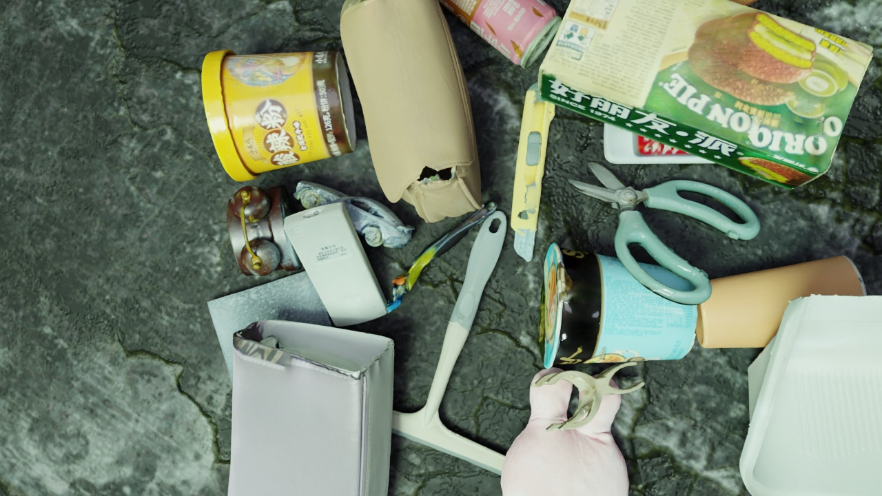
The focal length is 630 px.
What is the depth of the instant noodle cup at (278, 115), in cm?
58.2
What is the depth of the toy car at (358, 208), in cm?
60.5
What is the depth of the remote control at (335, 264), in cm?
58.7
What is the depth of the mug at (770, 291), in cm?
54.9
